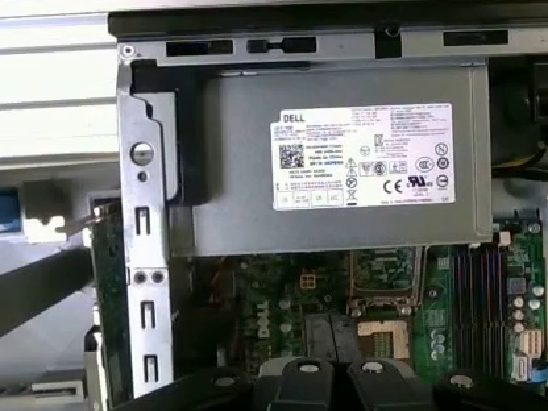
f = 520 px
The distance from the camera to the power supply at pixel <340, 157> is 22.2 centimetres.
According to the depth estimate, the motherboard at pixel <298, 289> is 37.0 centimetres from the camera.
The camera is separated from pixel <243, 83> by 22.0 centimetres.
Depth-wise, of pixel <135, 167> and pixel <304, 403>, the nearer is pixel <304, 403>.
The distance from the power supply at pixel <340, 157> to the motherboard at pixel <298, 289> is 16.9 centimetres.
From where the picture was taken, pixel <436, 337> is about 36.7 centimetres away.
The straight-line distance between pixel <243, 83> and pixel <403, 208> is 8.7 centimetres.
